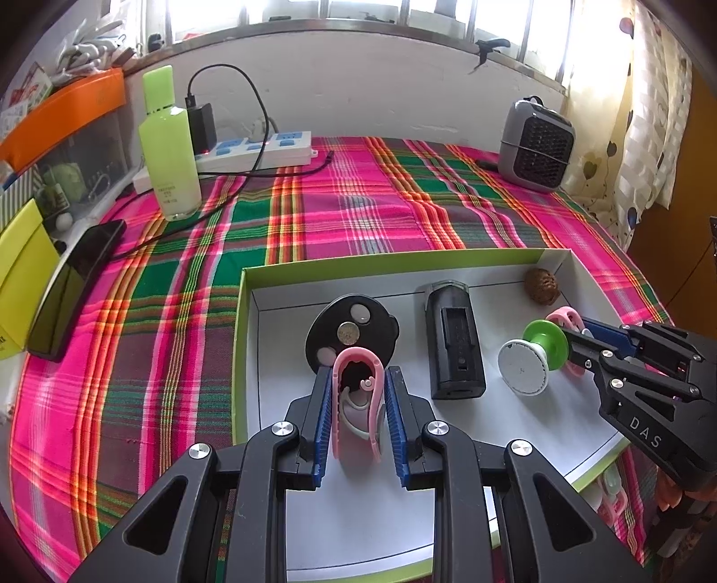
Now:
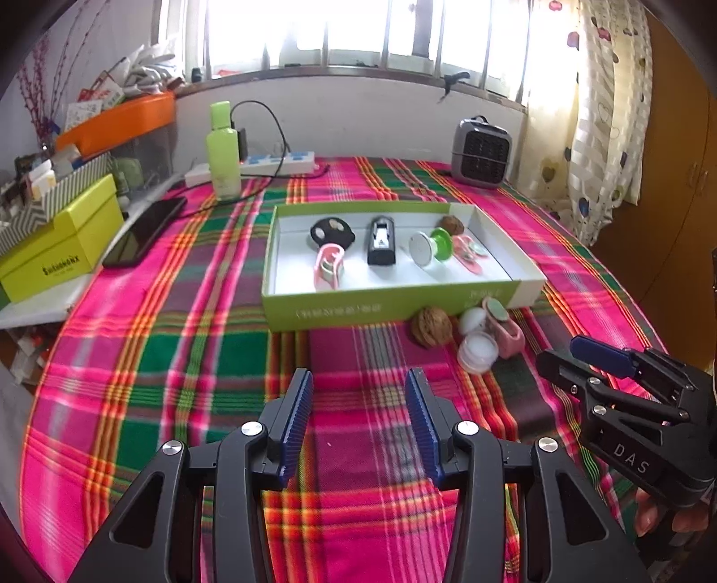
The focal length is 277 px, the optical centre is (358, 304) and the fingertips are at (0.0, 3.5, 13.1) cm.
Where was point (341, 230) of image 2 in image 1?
[374, 323]
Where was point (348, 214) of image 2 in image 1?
[380, 274]
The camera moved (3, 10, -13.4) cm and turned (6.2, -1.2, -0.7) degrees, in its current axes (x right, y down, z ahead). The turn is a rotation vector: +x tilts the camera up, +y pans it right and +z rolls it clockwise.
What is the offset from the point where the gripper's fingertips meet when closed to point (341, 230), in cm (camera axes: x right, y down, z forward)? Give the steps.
Match in image 1: (374, 323)
Lens distortion: small
Without the rotation = (374, 323) rotated by (-6.2, 1.2, 0.7) degrees = (380, 354)
Shift in y = 354 - 230 = 124 px
Pixels from centre = 354 - 304 = 50 px
Depth = (focal length · move down - pixels from centre · move ahead) / shift = (277 · 10 - 50 · (-13.4)) / 124 = (2770 - (-670)) / 124 = 3440 / 124 = 27.7 cm
Right of the camera ≈ -1.7 cm
Down from the camera ≈ -7.6 cm
From the fingertips = (right, down, depth) - fingertips = (-1.7, -7.6, 27.7) - (0.0, 3.5, 13.1) = (-1.7, -11.1, 14.6) cm
Between the fingers? no
